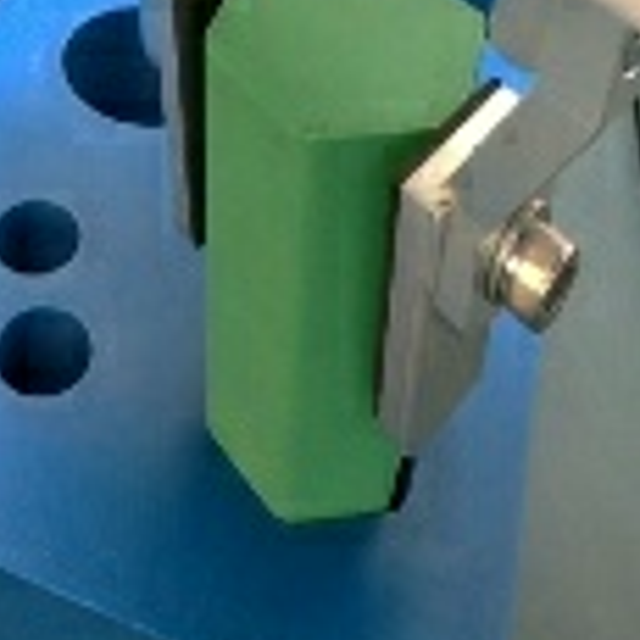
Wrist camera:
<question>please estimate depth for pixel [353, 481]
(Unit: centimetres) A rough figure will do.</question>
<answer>15</answer>
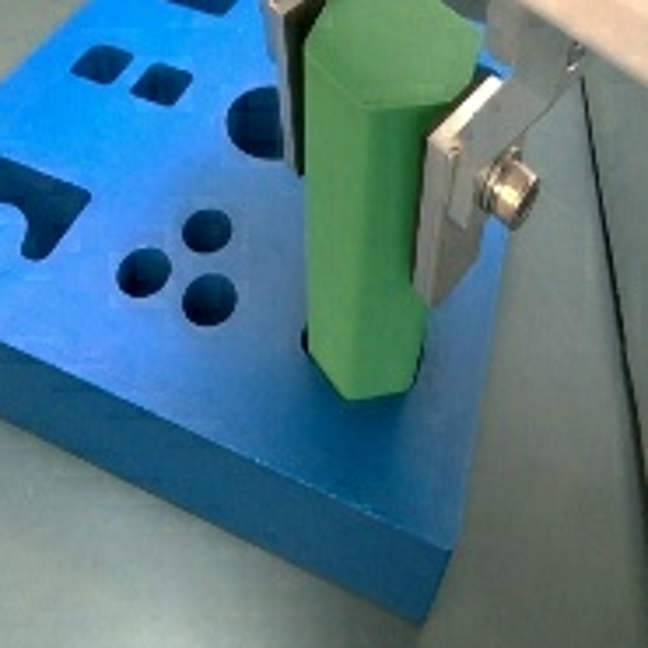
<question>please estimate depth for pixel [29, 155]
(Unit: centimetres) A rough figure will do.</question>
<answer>22</answer>
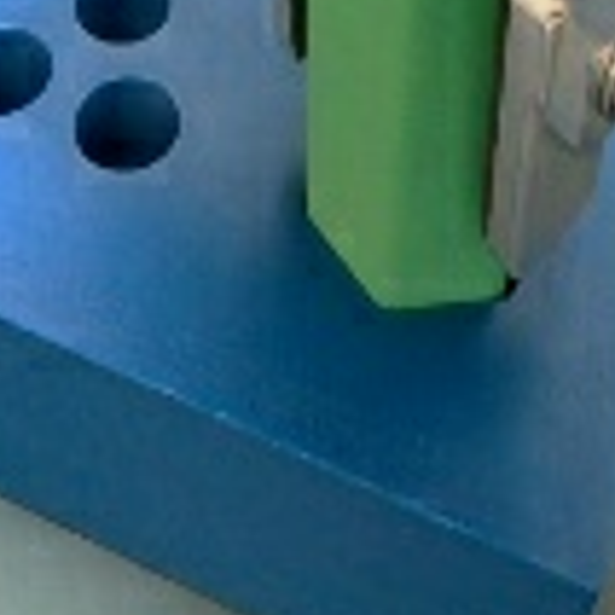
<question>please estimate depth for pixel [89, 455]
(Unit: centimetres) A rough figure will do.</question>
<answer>16</answer>
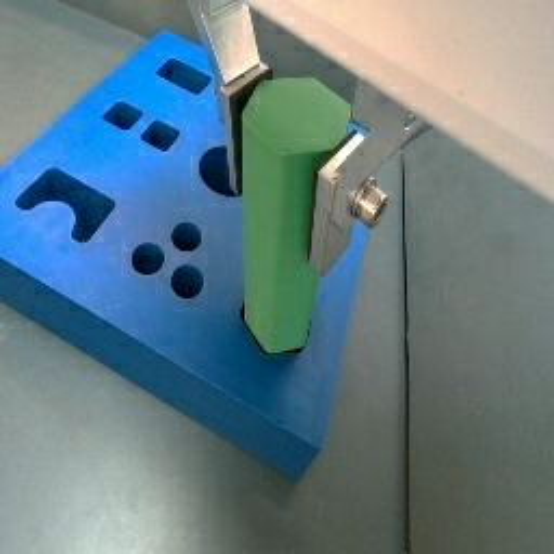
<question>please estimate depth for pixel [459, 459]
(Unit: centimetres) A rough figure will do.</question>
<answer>20</answer>
